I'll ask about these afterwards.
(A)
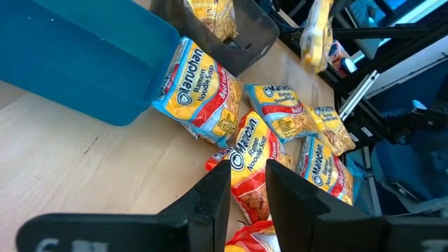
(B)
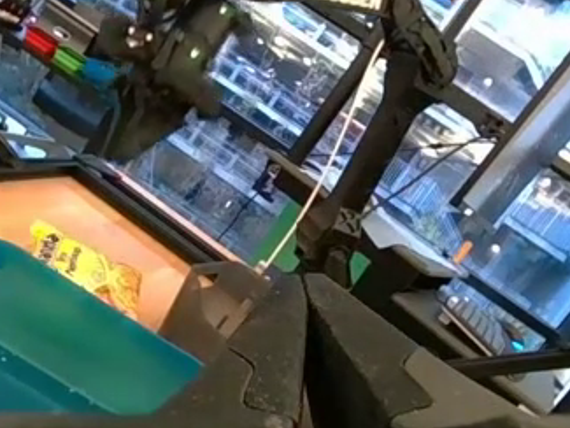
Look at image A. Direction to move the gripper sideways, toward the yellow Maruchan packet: right.
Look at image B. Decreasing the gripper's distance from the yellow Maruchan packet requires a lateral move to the left.
